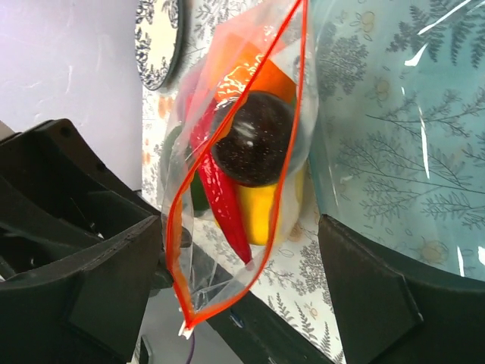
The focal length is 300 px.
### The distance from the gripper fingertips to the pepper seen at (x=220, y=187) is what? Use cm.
7.9 cm.

